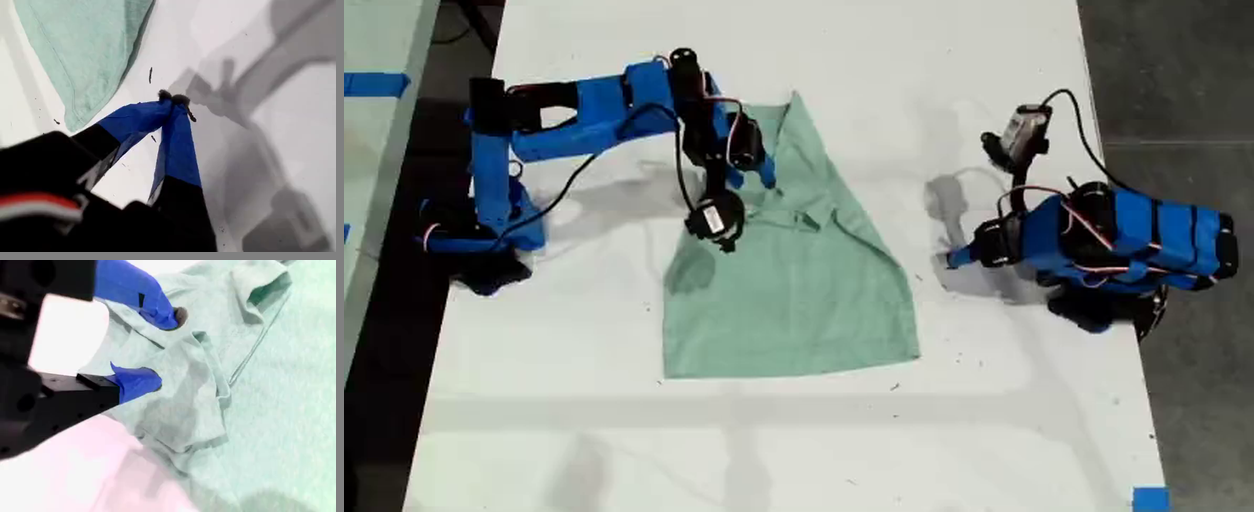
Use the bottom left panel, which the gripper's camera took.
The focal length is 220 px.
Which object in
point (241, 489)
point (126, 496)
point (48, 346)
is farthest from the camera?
point (48, 346)

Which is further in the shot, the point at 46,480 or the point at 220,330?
the point at 46,480

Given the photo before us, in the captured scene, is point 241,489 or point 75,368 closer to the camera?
point 241,489

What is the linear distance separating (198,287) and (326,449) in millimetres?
169

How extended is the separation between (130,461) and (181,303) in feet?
0.56

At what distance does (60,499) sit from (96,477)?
5.8cm

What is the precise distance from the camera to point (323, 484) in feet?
0.41

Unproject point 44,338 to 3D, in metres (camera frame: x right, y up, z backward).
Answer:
(-0.219, 0.077, -0.376)

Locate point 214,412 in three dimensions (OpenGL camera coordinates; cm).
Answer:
(2.6, -2.4, -16.4)

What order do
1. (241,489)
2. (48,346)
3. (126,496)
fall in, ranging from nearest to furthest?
(241,489) → (126,496) → (48,346)

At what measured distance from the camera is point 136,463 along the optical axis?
208 millimetres

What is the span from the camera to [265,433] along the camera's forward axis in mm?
150

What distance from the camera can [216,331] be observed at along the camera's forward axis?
0.611 feet

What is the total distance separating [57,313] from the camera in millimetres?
373

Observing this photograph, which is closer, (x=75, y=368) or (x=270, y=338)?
(x=270, y=338)

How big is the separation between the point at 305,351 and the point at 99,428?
0.21 meters

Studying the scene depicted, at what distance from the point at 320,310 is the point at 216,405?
3.92 inches

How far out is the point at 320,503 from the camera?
0.13m

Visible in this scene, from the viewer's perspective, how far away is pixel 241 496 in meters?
0.15

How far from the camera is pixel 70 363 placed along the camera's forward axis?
1.028ft

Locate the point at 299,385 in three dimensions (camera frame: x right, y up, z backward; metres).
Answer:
(0.078, -0.003, -0.151)

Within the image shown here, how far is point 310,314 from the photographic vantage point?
0.16m

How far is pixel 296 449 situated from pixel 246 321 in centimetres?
10.5
